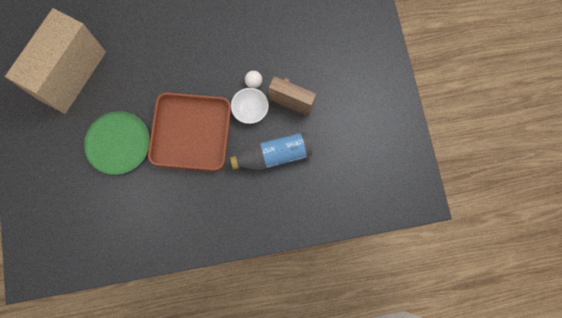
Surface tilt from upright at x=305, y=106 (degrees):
1°
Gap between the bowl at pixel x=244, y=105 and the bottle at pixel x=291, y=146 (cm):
5.5 cm
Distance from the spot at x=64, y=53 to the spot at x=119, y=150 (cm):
25.0 cm
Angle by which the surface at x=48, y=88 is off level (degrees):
90°
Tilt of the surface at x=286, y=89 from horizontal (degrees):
0°
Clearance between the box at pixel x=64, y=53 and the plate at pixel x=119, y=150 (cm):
7.9 cm
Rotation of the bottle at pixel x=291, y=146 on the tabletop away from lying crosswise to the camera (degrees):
15°
